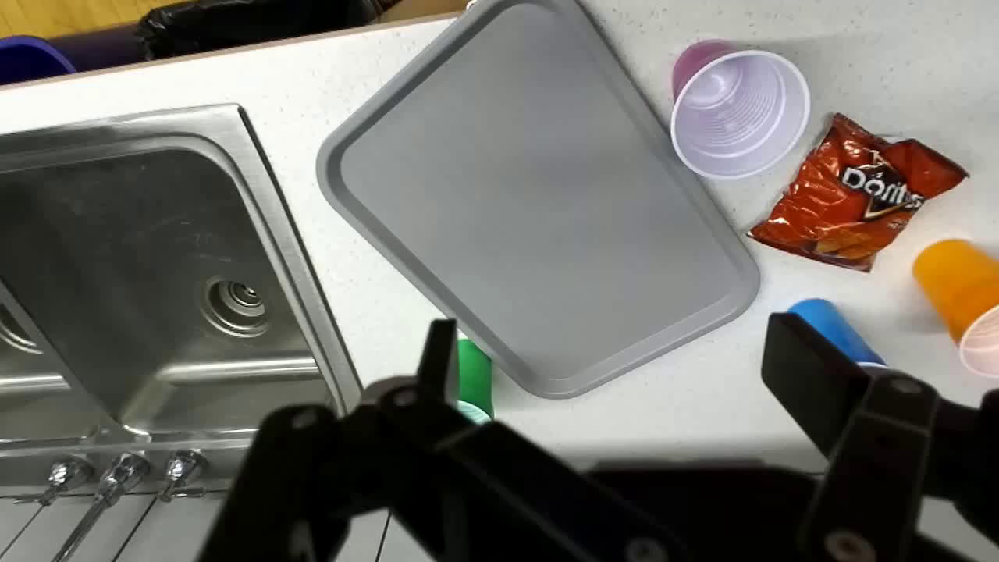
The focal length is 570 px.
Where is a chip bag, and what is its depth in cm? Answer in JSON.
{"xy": [862, 196], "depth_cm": 49.6}
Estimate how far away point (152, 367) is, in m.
0.907
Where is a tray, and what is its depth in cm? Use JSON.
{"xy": [538, 196], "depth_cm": 57.0}
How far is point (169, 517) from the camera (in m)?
0.895
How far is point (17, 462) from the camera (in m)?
0.936
